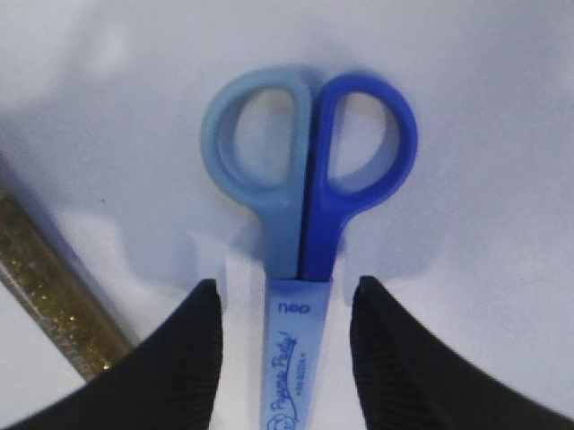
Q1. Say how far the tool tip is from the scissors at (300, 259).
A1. 0.4 inches

